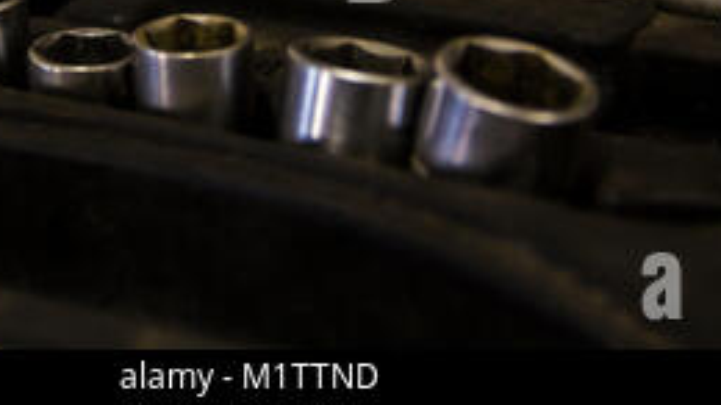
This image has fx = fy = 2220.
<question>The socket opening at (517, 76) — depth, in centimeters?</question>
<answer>approx. 24 cm</answer>
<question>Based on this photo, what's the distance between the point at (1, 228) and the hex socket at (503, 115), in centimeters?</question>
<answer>approx. 6 cm</answer>
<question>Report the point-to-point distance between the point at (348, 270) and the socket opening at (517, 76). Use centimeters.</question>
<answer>approx. 3 cm</answer>
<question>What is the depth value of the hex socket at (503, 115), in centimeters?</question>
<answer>approx. 23 cm</answer>
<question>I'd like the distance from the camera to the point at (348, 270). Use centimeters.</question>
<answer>approx. 23 cm</answer>
